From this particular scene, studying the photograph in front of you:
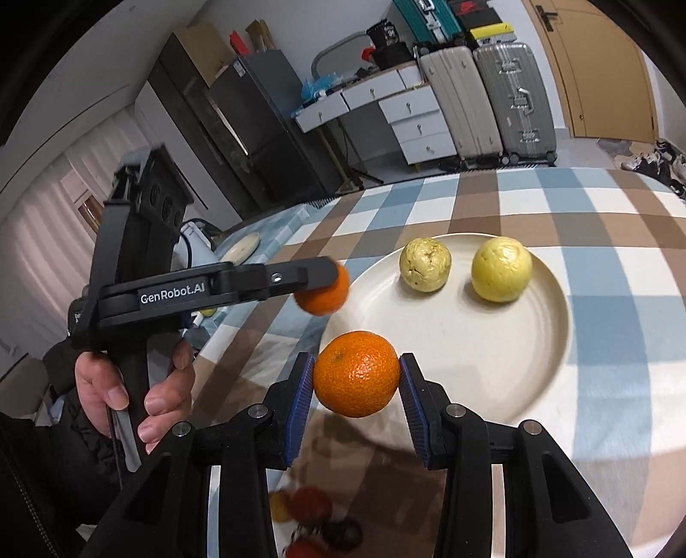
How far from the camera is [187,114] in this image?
69.53 inches

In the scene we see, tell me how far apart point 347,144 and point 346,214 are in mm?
1900

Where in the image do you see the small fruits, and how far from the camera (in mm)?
(313,519), 118 mm

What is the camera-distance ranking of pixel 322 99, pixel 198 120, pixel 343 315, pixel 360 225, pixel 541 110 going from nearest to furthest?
1. pixel 343 315
2. pixel 360 225
3. pixel 541 110
4. pixel 322 99
5. pixel 198 120

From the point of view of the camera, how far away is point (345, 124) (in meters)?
1.87

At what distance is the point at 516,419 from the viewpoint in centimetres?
11.4

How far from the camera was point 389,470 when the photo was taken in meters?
0.15

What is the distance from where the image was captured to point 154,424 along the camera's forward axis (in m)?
0.12

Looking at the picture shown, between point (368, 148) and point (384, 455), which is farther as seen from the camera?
point (368, 148)

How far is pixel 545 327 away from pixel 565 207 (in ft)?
0.61

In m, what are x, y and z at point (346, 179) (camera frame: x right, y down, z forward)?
(-0.071, -0.980, 2.033)

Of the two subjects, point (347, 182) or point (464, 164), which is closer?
point (464, 164)

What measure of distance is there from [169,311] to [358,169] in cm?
228.8

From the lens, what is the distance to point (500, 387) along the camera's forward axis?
0.482 feet

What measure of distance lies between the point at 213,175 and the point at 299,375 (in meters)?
3.07

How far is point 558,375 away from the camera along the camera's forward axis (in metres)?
0.11

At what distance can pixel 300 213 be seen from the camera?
91.5 centimetres

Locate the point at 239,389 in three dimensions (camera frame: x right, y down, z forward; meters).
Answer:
(-0.132, 0.105, 0.266)
